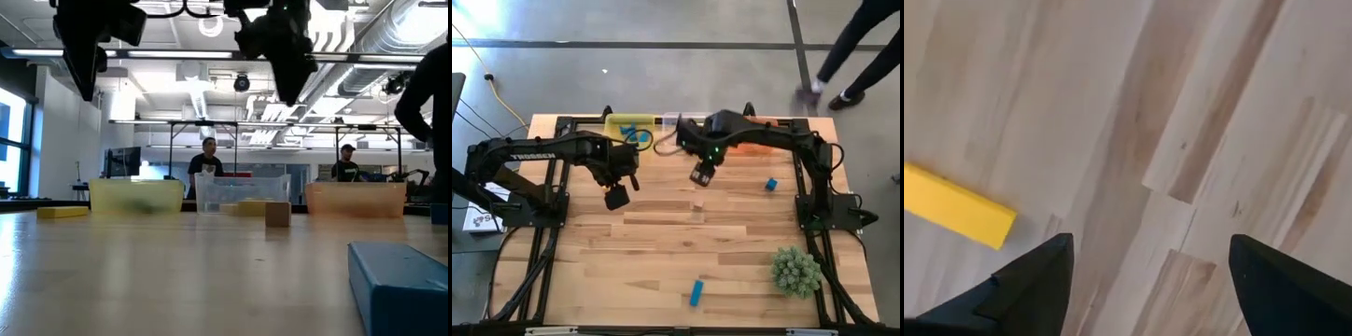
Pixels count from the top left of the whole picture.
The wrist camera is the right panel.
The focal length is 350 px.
Input: gripper to the yellow bar @ (949,204): go left or go right?
Output: Left, I think.
Input: How far is the yellow bar @ (949,204) beyond where the jaws currently end, along the gripper axis in centimetres?
Output: Looks like 13.6 cm.
